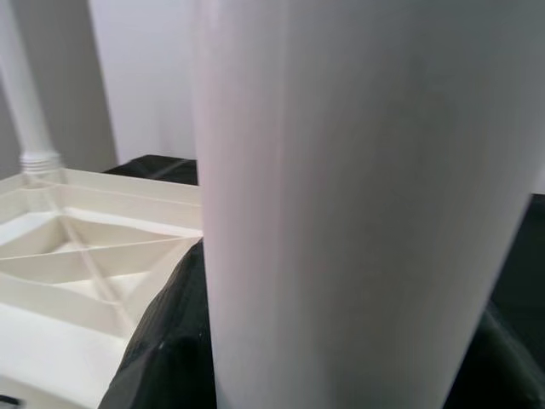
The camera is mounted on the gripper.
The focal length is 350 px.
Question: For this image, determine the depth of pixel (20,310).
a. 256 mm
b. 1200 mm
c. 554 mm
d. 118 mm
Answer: a

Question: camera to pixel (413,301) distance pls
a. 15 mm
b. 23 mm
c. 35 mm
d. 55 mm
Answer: d

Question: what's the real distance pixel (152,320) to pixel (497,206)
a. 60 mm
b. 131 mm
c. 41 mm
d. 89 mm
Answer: a

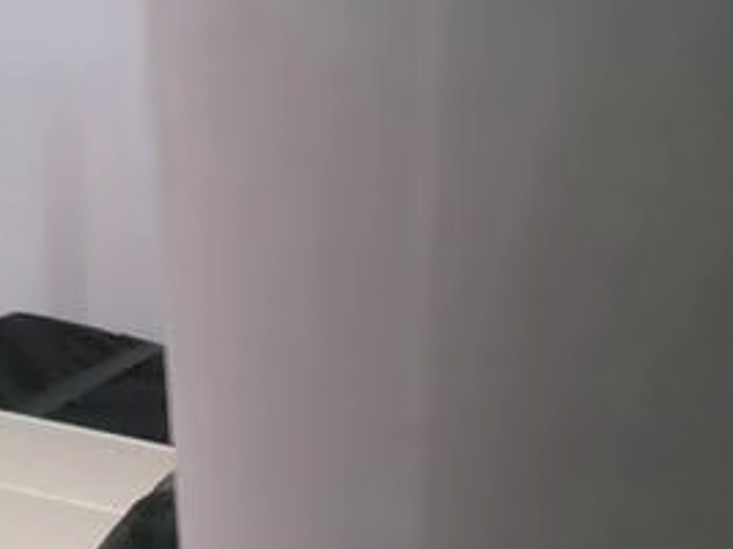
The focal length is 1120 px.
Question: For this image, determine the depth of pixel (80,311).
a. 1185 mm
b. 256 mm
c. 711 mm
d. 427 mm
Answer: c

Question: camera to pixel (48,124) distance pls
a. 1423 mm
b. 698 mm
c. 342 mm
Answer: b

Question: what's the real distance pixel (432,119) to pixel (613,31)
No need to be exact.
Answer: 8 mm.

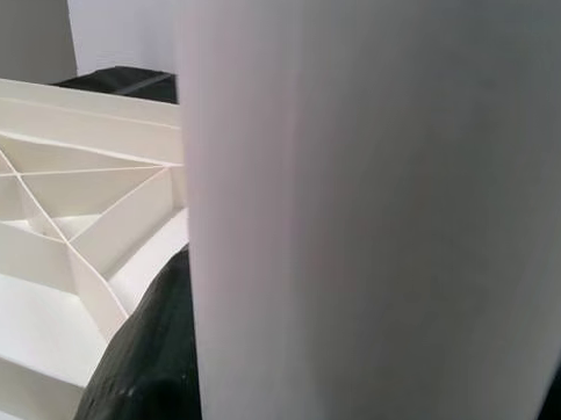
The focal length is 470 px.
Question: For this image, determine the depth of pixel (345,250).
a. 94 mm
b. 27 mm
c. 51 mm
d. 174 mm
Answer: c

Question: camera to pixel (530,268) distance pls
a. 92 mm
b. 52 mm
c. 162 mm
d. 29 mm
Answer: b

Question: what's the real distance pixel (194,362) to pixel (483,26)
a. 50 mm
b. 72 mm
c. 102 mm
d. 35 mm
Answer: a

